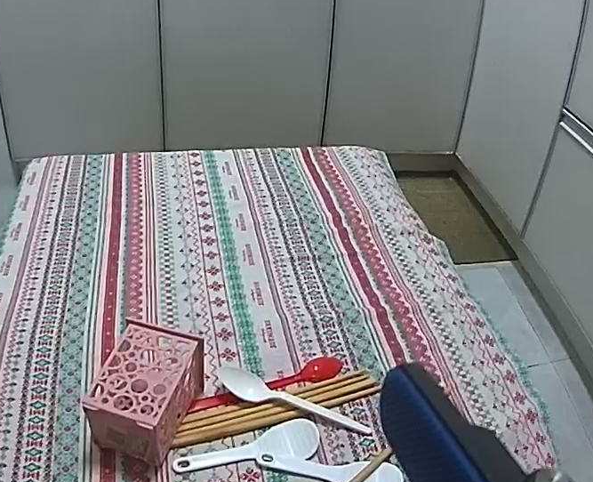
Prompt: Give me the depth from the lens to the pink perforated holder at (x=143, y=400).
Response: Depth: 0.410m.

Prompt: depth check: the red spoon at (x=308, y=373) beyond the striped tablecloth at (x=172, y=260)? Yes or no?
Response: no

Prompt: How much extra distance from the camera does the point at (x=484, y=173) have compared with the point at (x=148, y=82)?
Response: Around 0.188m deeper.

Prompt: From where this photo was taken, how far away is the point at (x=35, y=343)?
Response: Approximately 0.523m.

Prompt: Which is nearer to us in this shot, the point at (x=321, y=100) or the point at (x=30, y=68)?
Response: the point at (x=30, y=68)

